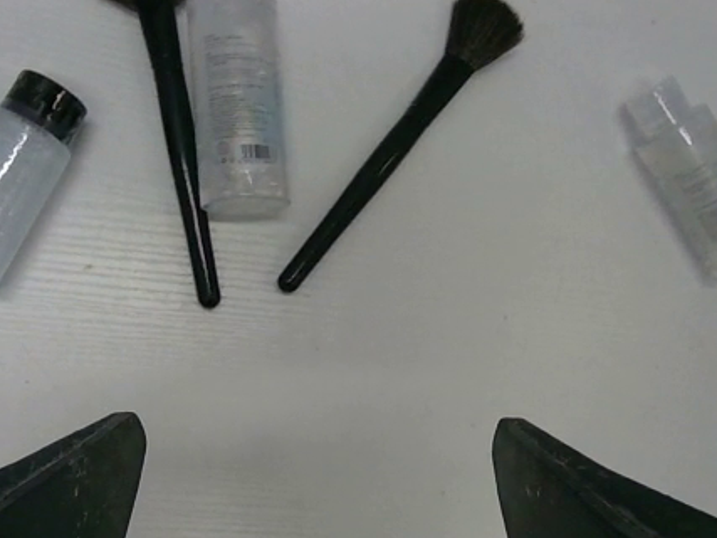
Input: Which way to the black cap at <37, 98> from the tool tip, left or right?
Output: left
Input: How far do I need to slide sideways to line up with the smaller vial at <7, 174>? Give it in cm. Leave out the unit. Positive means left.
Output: 12.9
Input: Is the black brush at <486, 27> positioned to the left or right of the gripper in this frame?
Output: right
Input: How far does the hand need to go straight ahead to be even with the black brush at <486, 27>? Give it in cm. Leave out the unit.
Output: 26.2
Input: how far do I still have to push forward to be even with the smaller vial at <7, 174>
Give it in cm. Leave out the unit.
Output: 13.8
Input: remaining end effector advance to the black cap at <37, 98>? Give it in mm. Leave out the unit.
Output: 164
